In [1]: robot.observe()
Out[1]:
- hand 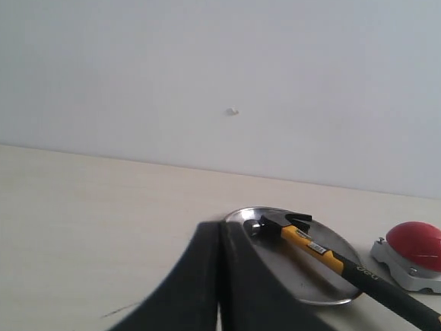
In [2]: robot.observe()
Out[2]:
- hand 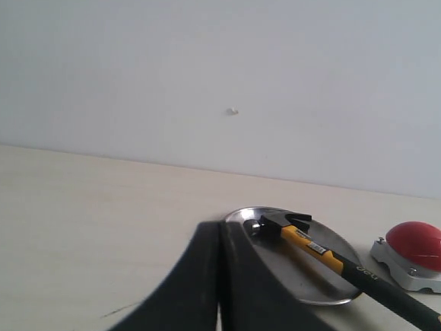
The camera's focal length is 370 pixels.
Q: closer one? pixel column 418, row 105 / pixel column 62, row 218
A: pixel column 62, row 218
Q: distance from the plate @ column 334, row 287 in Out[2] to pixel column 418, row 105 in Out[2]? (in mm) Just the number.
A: 446
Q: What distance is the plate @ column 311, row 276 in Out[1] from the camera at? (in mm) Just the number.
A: 485
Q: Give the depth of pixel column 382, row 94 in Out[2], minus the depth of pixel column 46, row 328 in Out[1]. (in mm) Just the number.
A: 372
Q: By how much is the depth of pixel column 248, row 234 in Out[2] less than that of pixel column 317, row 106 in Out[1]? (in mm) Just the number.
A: 164
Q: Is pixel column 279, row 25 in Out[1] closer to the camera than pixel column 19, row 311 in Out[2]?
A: No
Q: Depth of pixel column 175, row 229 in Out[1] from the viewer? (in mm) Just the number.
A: 521
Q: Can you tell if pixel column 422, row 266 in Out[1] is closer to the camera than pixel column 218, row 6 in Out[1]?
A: Yes
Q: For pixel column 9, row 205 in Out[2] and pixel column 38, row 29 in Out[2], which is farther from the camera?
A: pixel column 38, row 29 in Out[2]
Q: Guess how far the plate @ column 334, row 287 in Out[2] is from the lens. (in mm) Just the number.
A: 475
